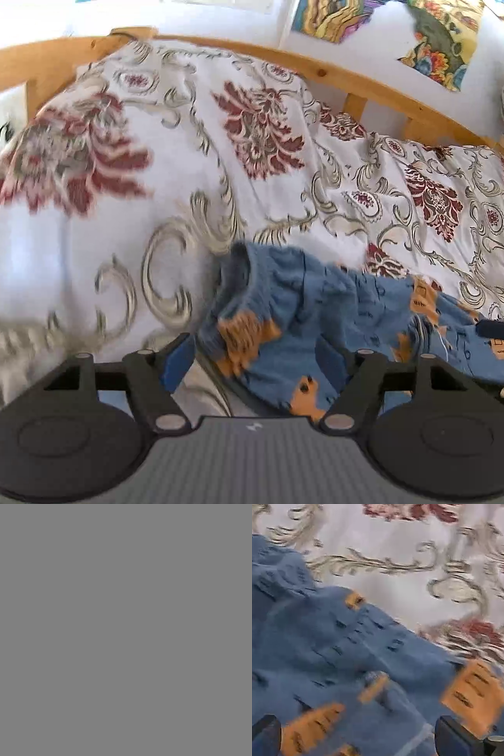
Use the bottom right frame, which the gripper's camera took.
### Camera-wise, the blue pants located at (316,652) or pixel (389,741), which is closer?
The closer one is pixel (389,741).

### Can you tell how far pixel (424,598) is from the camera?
Maybe 33.1 cm.

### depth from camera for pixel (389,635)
Roughly 26.3 cm.

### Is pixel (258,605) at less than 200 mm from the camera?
No.

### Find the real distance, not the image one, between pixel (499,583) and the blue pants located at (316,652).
Best guess: 20.3 cm.

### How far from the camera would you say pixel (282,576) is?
27.3 cm, roughly.

